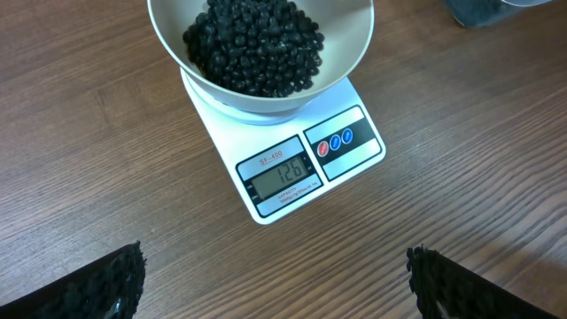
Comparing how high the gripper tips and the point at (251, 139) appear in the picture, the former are lower.
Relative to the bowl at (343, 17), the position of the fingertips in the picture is lower.
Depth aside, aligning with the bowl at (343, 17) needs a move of 5 centimeters to the right and 7 centimeters up.
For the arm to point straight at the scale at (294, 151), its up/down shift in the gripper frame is 4 centimeters down.
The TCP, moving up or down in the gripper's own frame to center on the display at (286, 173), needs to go 6 centimeters down.
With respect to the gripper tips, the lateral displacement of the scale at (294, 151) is 1 centimeter to the right.
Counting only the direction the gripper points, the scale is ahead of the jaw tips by 18 centimeters.
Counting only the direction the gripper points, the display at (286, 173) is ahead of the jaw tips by 17 centimeters.
